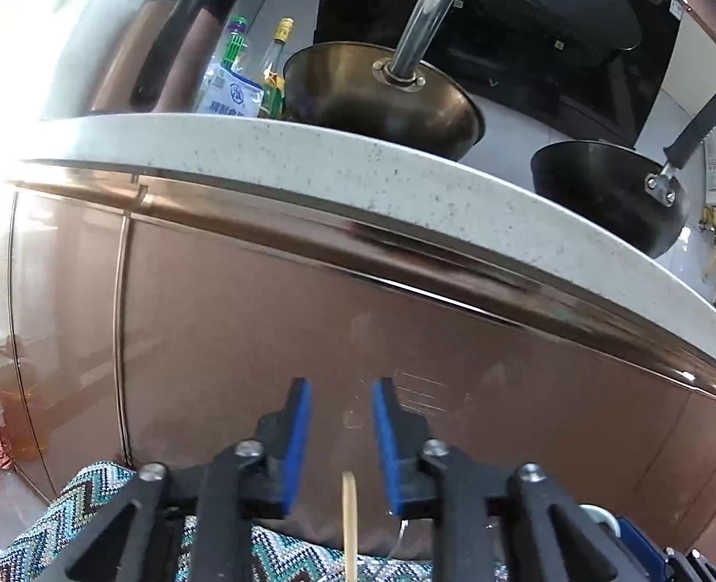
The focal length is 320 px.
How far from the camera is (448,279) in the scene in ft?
0.632

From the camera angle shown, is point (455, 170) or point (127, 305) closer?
point (455, 170)

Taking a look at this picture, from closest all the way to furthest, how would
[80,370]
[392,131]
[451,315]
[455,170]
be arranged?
[455,170], [451,315], [80,370], [392,131]

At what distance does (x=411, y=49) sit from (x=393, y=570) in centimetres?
52.0

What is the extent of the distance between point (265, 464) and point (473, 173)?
7.03 inches

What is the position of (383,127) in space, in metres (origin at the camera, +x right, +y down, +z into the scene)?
(0.035, -0.216, 0.388)

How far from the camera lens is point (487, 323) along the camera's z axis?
7.70 inches

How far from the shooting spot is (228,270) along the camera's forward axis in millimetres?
205

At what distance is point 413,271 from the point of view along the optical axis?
0.194m

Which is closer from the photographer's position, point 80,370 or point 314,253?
point 314,253

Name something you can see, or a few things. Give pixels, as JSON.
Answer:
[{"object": "thin wooden chopstick", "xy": [350, 548]}]

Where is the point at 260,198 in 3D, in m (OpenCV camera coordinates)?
(-0.061, -0.059, 0.194)

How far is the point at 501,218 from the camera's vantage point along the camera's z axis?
0.580 ft

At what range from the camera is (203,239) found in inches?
7.97

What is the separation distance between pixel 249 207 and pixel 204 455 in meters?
0.216

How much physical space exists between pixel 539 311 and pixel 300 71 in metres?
0.409

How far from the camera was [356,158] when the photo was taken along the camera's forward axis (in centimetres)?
17.9

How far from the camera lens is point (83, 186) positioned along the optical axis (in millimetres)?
204
